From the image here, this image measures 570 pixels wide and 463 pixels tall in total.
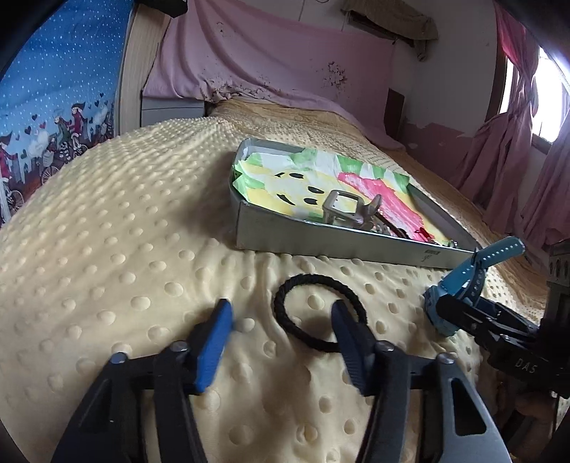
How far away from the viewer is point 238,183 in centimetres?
13.7

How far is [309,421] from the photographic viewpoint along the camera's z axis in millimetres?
79

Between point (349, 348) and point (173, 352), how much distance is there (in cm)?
7.2

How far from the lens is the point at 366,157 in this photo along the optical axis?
620mm

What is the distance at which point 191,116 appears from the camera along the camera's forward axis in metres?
1.030

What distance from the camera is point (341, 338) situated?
0.318 feet

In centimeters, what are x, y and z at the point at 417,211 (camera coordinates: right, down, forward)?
(25.4, -6.9, 35.2)

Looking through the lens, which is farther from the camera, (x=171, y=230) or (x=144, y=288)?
(x=171, y=230)

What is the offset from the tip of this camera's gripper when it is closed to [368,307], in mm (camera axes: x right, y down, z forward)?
(60, 6, 7)

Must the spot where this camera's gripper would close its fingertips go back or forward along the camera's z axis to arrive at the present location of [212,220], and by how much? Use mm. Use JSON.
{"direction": "forward", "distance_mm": 43}

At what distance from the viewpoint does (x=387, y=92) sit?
128.5 centimetres

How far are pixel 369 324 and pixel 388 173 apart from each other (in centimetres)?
36.6

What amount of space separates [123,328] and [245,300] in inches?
2.81

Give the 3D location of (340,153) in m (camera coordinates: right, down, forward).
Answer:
(0.166, -0.267, 0.564)

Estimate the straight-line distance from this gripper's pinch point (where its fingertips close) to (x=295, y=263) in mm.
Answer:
35

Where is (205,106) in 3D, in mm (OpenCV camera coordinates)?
(-442, -825, 1031)

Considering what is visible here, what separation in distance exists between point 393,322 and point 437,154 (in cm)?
155.3

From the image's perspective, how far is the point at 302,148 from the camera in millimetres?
348

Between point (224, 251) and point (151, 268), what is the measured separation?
0.052 meters

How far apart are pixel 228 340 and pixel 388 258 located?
0.484 feet

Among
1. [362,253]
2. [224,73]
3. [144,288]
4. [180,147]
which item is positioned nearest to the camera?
[144,288]

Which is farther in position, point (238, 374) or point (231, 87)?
point (231, 87)

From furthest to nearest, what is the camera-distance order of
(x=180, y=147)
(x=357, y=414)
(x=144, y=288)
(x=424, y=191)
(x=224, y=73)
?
(x=224, y=73), (x=424, y=191), (x=180, y=147), (x=144, y=288), (x=357, y=414)

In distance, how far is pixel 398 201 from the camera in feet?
1.180

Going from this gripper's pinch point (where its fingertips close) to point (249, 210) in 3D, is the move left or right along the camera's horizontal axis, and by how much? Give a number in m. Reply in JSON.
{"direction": "left", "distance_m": 0.020}

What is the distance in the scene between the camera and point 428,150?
121.0cm

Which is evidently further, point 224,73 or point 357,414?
point 224,73
